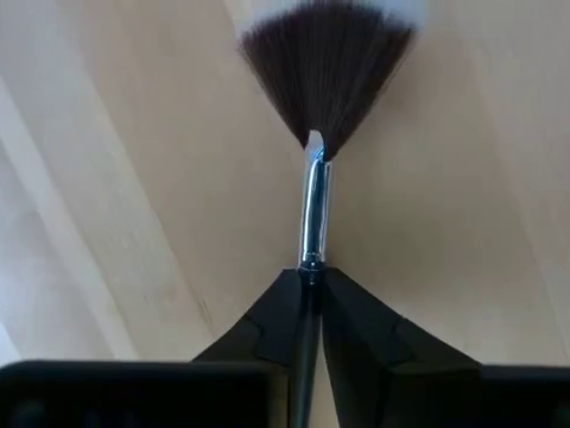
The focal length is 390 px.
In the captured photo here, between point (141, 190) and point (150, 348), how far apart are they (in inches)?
1.98

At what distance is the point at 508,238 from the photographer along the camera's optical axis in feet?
0.278

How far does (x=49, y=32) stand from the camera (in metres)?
0.100

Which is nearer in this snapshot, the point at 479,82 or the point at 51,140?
the point at 479,82

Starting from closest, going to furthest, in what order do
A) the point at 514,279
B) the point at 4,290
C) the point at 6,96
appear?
the point at 514,279 < the point at 6,96 < the point at 4,290

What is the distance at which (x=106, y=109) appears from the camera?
0.335 ft

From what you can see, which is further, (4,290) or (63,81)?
(4,290)

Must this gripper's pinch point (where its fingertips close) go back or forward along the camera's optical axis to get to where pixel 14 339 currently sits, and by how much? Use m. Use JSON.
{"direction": "forward", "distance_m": 0.025}

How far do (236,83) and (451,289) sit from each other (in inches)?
2.72

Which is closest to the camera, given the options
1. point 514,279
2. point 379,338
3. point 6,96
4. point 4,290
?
point 379,338

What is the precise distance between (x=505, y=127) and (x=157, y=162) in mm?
82

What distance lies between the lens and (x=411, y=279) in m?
0.093

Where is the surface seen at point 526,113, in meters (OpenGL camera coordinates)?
(0.048, 0.020, -0.078)

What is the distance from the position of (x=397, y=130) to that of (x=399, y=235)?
2.4cm

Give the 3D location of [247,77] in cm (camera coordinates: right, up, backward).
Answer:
(-0.8, 3.1, -8.7)

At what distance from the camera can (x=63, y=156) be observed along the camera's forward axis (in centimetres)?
11.0

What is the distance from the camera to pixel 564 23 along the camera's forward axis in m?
0.072

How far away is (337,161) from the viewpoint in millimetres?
87

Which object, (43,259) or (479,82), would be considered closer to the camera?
(479,82)

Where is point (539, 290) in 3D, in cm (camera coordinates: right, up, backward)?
(5.7, -1.7, -8.6)

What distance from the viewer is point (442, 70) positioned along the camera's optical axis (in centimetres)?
7.7

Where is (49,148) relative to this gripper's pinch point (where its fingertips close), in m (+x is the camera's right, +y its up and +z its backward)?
(-0.077, 0.040, -0.001)

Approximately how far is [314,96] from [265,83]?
1.1cm

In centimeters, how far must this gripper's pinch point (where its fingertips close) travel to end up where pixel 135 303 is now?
5.4

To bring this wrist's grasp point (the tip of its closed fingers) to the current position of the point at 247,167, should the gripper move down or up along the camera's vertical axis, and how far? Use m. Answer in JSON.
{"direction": "up", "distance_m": 0.031}

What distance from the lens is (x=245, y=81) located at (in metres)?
0.087

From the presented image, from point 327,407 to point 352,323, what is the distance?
0.051m
